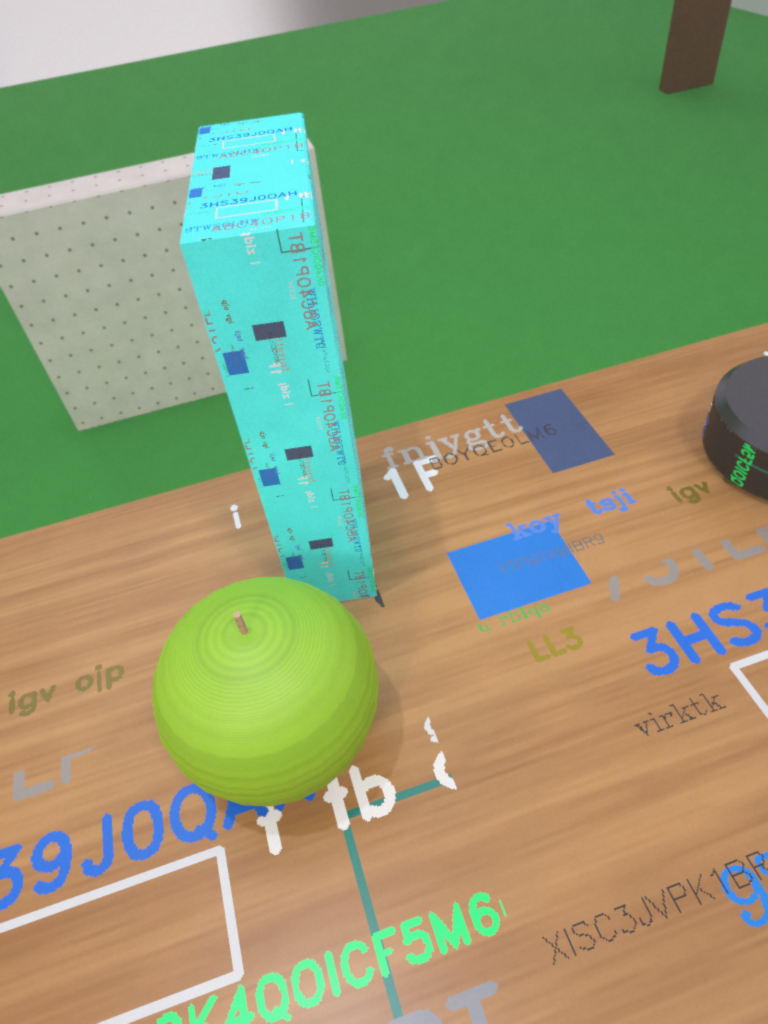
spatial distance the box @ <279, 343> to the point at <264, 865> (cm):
18.5
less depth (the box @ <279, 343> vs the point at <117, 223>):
box @ <279, 343>
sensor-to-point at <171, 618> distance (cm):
33.7
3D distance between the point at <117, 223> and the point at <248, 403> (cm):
137.5
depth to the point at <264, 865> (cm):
25.9
